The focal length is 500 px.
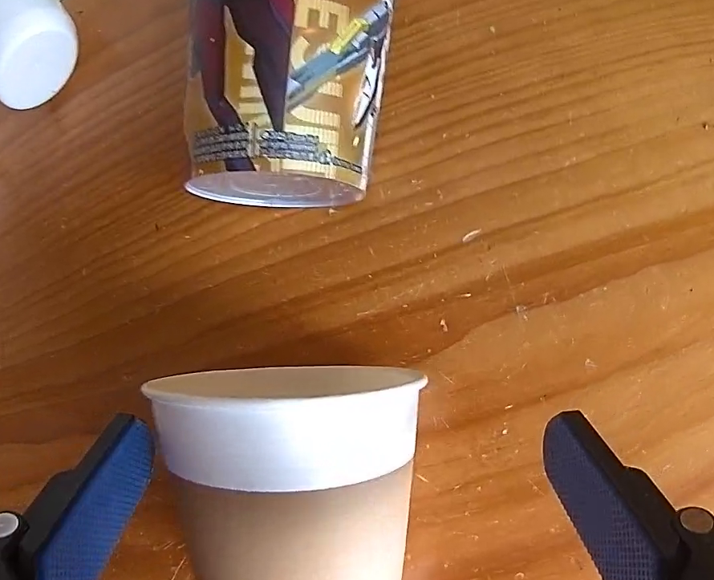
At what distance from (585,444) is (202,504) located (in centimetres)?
8.3

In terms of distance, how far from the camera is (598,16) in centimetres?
15.1

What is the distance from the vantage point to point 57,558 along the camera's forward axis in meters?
0.064

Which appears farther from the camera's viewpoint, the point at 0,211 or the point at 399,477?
the point at 0,211

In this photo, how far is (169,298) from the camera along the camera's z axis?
185 millimetres

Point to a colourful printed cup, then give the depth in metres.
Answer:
(290, 30), 0.115 metres

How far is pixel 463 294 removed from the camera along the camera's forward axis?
15.1 cm

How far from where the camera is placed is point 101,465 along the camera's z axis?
0.087 metres

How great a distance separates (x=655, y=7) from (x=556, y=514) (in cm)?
18.6

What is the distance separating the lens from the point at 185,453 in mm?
97

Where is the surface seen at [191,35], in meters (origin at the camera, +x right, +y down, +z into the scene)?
(-0.049, -0.075, 0.127)

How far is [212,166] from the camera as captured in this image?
0.399ft

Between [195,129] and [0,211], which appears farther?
[0,211]

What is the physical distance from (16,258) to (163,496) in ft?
0.516

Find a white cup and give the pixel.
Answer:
(24, 43)

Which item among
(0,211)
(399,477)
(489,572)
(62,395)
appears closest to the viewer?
(399,477)

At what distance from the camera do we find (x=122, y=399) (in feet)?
0.605

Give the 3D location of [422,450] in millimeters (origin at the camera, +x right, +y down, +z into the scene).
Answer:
(20, 49, 146)

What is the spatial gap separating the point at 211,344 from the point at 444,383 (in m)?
0.085

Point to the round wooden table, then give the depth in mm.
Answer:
[663,191], 136 mm
